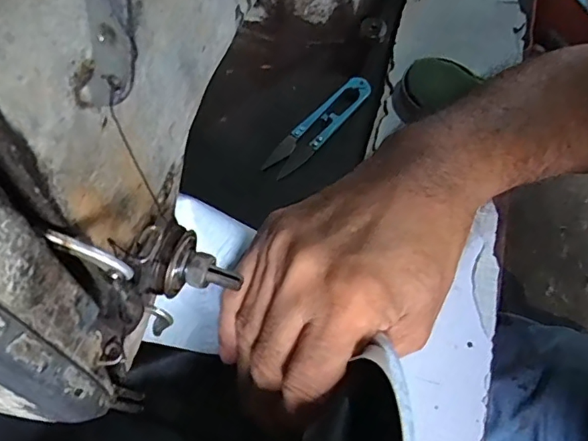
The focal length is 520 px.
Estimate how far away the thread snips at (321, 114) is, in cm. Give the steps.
Opposite edges: (369, 83), (276, 178)
Actual span ~ 9.2 cm
Span in the image = sqrt((369 - 276)**2 + (178 - 83)**2) = 133 px
Distance = focal length * actual span / span in the image = 520 * 9.2 / 133 = 36.0 cm
